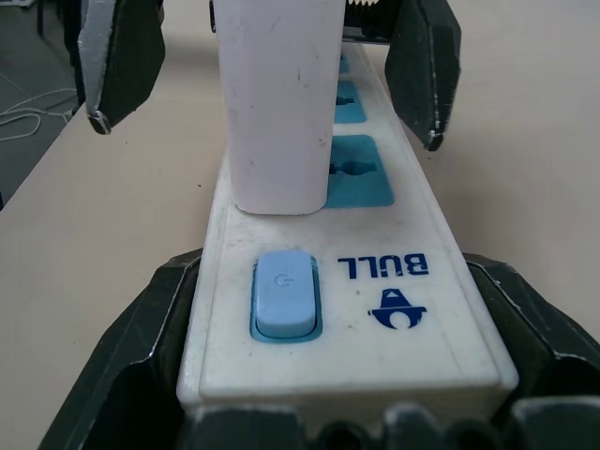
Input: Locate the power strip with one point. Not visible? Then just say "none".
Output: (394, 310)
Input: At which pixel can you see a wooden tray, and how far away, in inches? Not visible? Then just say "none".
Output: none
